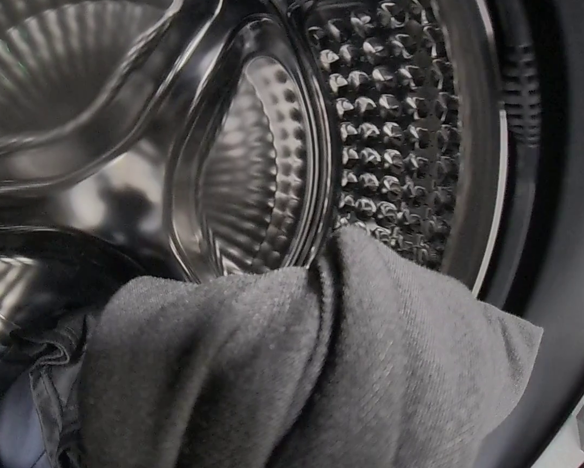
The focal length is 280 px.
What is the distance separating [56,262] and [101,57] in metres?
0.185

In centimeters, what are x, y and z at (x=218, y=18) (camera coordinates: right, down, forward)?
(-5.6, -20.8, 22.4)

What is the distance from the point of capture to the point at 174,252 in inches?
9.35

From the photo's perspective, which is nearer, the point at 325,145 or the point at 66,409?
the point at 66,409

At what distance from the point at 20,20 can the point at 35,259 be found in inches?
8.55

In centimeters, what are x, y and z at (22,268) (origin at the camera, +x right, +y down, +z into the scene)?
(-23.1, 3.0, 16.8)

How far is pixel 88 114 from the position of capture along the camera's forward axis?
0.548 ft

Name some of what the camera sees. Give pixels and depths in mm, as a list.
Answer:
- drum (42, 68): 145 mm

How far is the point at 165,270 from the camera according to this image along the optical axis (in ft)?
0.761

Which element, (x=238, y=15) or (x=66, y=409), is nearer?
(x=66, y=409)

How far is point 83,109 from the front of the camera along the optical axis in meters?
0.164

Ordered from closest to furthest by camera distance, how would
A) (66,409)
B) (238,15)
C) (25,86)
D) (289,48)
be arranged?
(66,409)
(25,86)
(238,15)
(289,48)

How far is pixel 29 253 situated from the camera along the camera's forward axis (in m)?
0.167

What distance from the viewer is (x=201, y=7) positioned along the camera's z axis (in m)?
0.214

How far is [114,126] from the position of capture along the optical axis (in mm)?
179

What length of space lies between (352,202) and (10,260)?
37.3 centimetres

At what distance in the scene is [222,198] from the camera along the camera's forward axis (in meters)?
0.283

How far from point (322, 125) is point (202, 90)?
0.517 ft
